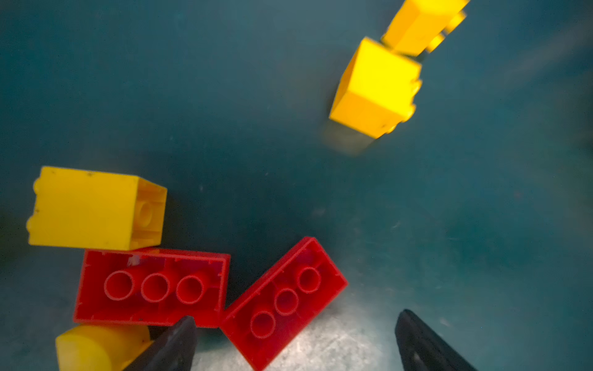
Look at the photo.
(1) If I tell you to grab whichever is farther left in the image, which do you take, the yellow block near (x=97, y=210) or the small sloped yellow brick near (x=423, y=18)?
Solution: The yellow block.
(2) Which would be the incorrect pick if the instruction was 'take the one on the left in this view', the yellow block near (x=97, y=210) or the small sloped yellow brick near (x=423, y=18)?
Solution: The small sloped yellow brick.
